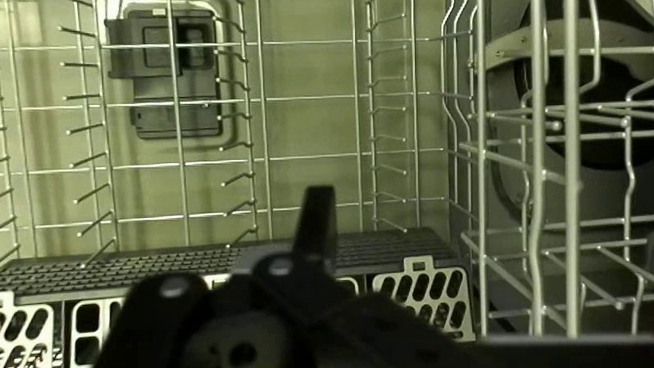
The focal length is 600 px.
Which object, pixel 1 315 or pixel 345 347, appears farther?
pixel 1 315

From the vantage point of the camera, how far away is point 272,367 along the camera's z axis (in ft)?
0.392

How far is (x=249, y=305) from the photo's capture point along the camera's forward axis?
4.53 inches

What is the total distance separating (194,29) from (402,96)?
250 mm

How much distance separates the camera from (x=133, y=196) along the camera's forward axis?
72.0 cm

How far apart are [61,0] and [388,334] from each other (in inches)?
27.44

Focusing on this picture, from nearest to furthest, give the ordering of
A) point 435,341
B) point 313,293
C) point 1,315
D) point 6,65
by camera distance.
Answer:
1. point 435,341
2. point 313,293
3. point 1,315
4. point 6,65

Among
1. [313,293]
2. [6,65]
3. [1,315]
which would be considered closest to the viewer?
[313,293]

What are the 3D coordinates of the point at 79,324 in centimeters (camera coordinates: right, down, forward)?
(-20.7, 11.8, 53.9)

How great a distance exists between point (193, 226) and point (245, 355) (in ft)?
2.060

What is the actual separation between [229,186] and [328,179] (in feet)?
0.382

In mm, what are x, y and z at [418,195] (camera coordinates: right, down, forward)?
(108, 14, 699)

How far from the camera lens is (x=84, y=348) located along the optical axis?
21.19 inches

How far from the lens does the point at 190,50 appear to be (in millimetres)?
691

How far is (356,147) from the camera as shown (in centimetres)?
70.5

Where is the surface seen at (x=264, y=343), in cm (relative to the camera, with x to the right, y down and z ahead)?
(-1.2, 3.0, 11.7)

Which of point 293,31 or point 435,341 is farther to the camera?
point 293,31

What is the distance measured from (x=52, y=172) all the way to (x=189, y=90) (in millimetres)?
176

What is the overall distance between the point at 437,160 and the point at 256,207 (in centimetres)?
22.4

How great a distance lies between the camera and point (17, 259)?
67.1 centimetres

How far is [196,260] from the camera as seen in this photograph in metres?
0.655

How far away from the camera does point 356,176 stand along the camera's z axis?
2.385 feet

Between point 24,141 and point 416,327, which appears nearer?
point 416,327
